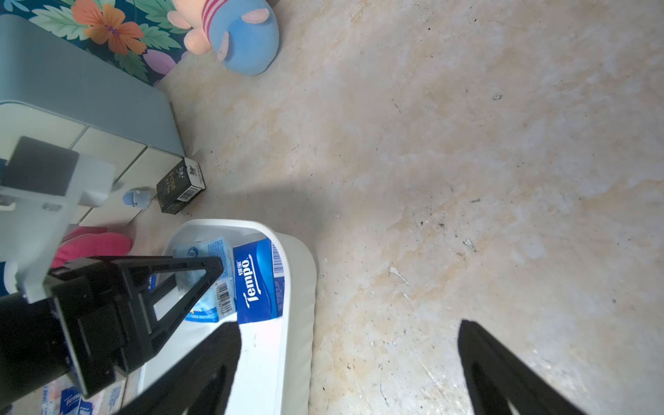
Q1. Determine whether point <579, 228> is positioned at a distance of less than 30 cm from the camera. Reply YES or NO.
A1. YES.

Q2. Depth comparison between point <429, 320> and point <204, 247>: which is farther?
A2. Point <204, 247>.

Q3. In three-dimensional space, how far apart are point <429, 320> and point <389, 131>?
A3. 16.6 cm.

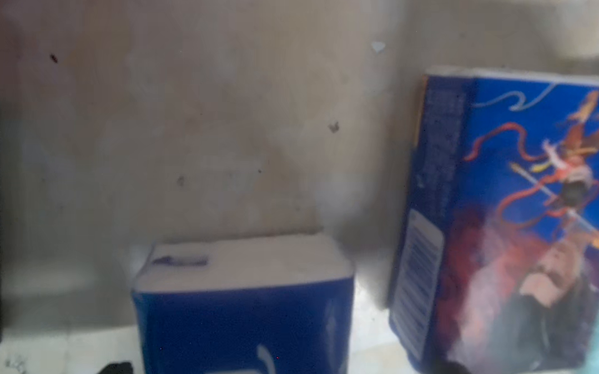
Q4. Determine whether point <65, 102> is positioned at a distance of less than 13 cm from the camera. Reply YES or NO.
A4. YES.

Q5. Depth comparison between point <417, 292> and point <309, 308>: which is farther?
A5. Point <417, 292>.

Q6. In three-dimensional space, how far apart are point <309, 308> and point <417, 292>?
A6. 3.8 cm.

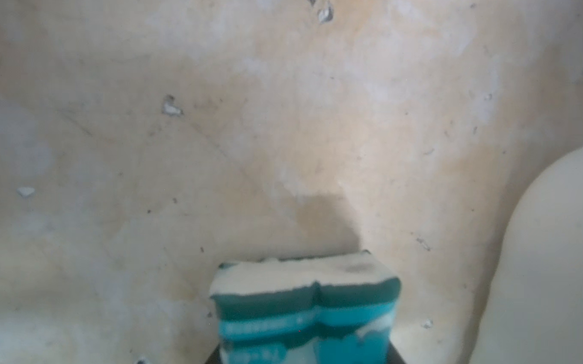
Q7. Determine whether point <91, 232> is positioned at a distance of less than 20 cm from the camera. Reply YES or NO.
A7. YES.

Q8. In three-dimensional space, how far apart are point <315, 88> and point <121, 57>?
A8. 5.7 cm.

